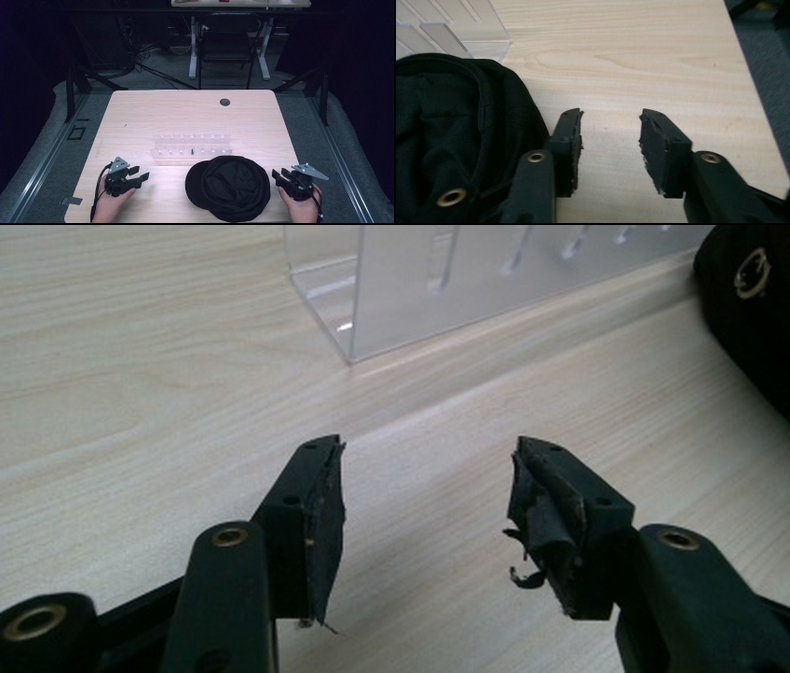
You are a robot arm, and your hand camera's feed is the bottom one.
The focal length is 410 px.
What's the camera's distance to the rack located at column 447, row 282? 16.7 cm
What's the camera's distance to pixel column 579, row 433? 17.5 cm
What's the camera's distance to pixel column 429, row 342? 19.1 cm
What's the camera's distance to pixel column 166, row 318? 17.4 cm
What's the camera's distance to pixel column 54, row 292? 17.3 cm
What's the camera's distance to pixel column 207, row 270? 19.3 cm
